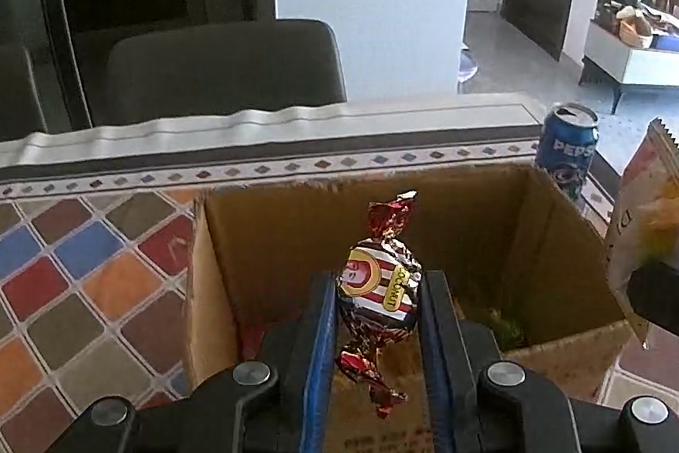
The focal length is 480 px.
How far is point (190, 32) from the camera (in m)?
0.66
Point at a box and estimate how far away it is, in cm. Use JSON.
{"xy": [508, 244], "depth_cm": 36.1}
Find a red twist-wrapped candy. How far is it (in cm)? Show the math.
Pixel: (380, 278)
Endpoints: (368, 388), (386, 202)
Size in pixels = √((386 - 368)² + (388 - 202)²) = 187 px
True size ≈ 4.9 cm
Distance = focal length × true size / size in pixels = 480 × 4.9 / 187 = 12.6 cm
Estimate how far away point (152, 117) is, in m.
0.66
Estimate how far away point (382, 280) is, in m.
0.11
